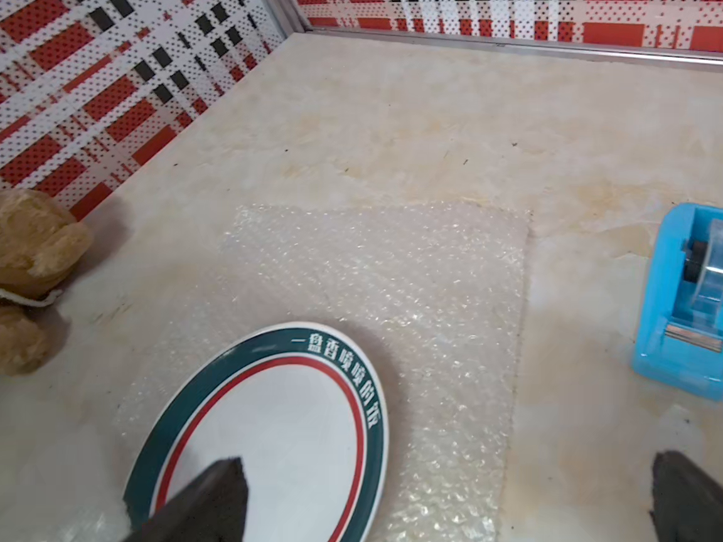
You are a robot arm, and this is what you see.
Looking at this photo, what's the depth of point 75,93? It's 0.611 metres away.
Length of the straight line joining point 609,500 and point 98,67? They're about 0.721 metres apart.
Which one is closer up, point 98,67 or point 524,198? The nearer one is point 524,198.
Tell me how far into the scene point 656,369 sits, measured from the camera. I'd say 0.214 metres.
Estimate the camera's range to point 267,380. That's 0.339 metres.
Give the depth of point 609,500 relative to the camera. It's roughly 0.208 metres from the lens.
